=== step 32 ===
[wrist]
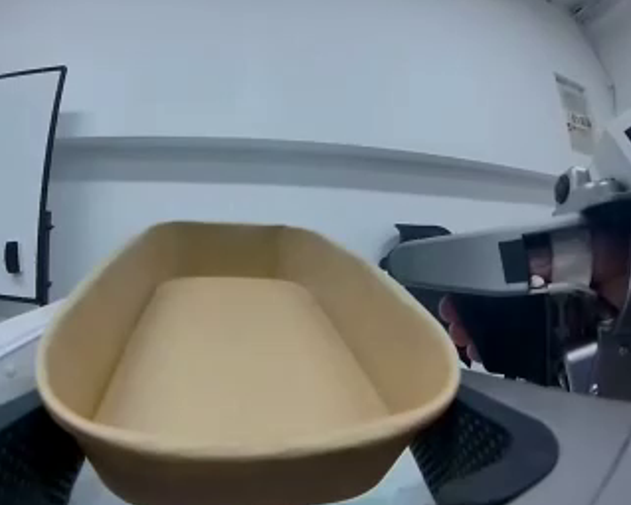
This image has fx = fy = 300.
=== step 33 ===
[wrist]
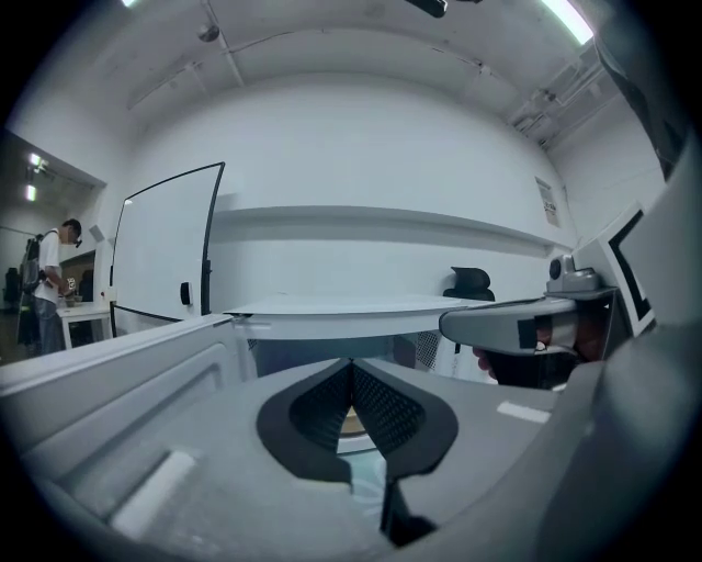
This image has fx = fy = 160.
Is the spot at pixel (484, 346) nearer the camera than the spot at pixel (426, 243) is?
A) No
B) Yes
B)
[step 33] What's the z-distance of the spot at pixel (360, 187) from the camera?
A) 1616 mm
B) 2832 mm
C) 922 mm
C)
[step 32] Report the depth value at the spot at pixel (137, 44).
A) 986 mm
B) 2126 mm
A)
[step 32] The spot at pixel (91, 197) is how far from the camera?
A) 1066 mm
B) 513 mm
A)
